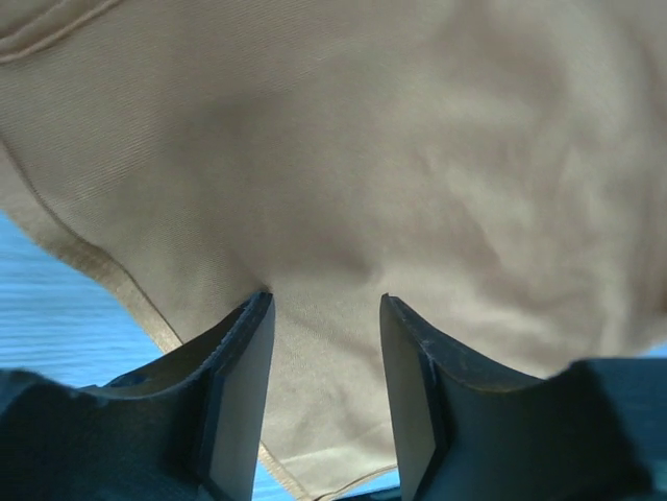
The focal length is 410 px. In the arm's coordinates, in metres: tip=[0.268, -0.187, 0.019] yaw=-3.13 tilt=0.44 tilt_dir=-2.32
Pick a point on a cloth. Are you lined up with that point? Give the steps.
Cloth: pixel (456, 157)
Spot straight below the gripper: (318, 288)
Error right in the picture ≈ 0.053 m
Error up in the picture ≈ 0.046 m
Picture right, in the arm's axes = (cos(yaw), sin(yaw)) = (cos(-3.13), sin(-3.13)) = (-1.000, -0.012)
Picture up, in the arm's axes = (-sin(yaw), cos(yaw)) = (0.012, -1.000)
Move = error right × picture right + error up × picture up = 0.053 × (-1.000, -0.012) + 0.046 × (0.012, -1.000) = (-0.052, -0.047) m
Target = tip + move = (0.268, -0.187) + (-0.052, -0.047) = (0.216, -0.234) m
Length of the move = √((-0.052)² + (-0.047)²) = 0.070 m
Lined up (within 0.02 m)? 0.070 ≥ 0.02, so no
